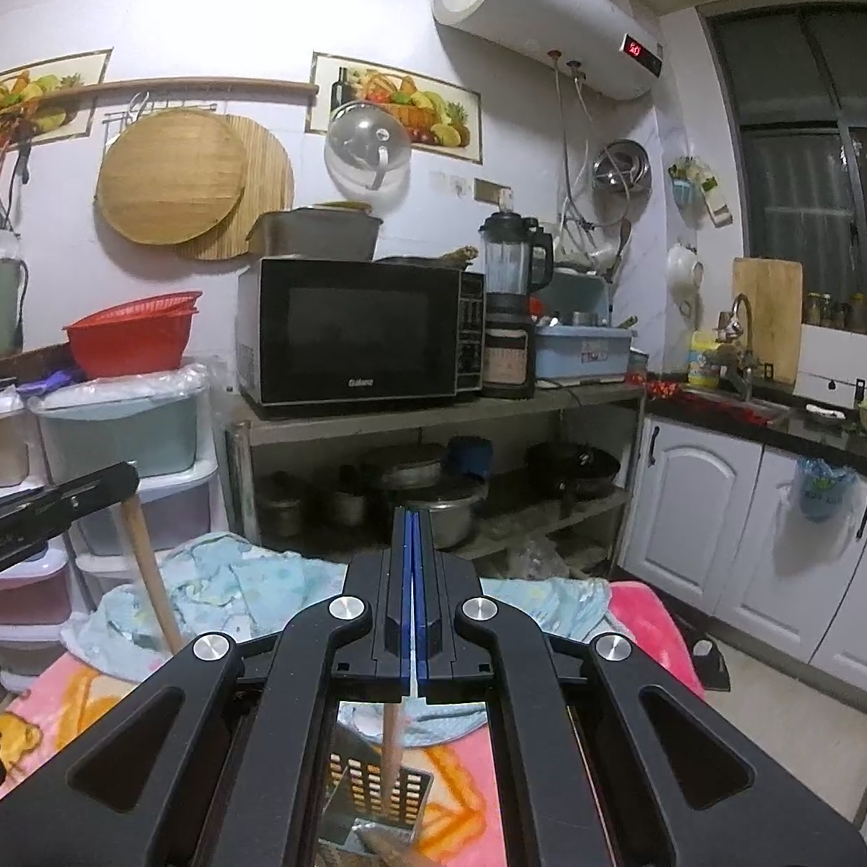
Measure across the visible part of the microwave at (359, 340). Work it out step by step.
True size ≈ 25.6 cm
Edge pixels: (359, 261), (359, 403)
Size in the image = 403 − 261 = 142 px
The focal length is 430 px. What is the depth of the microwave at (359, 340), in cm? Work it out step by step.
Distance from the camera = focal length × true size / size in the image = 430 × 25.6 / 142 = 77.5 cm
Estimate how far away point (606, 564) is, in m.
1.345
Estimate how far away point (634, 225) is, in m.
1.401
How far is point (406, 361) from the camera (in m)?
0.806
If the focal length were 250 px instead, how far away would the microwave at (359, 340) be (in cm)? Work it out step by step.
Distance from the camera = focal length × true size / size in the image = 250 × 25.6 / 142 = 45.1 cm
